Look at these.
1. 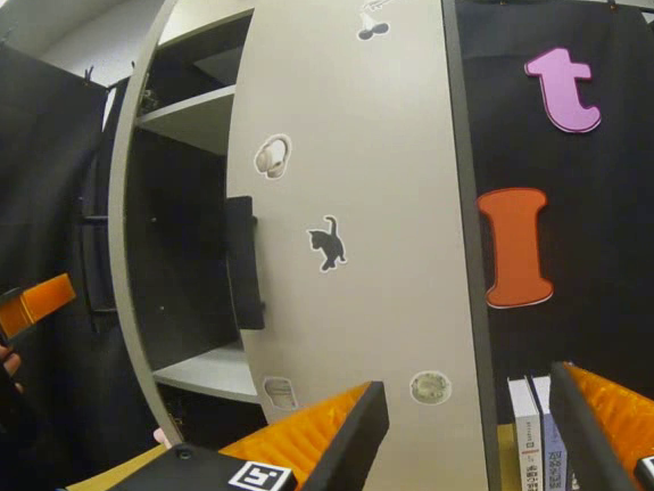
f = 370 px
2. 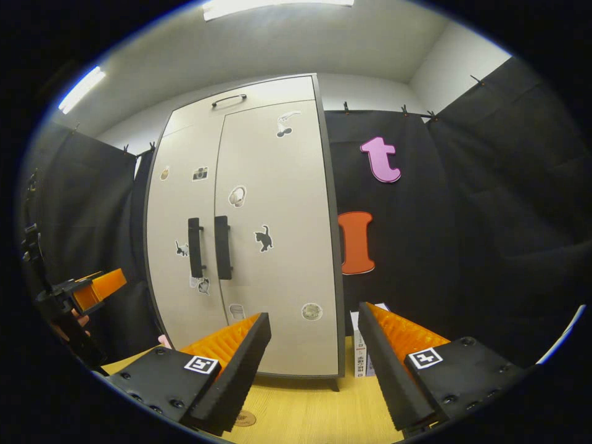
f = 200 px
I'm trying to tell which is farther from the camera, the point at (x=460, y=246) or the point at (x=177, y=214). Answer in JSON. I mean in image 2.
{"estimate": "point at (x=460, y=246)"}
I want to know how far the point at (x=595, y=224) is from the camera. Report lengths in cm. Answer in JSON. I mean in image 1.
{"estimate_cm": 65.8}
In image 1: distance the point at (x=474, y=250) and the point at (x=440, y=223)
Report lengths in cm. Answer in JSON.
{"estimate_cm": 4.3}
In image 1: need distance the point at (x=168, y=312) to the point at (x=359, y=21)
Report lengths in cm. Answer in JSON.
{"estimate_cm": 59.0}
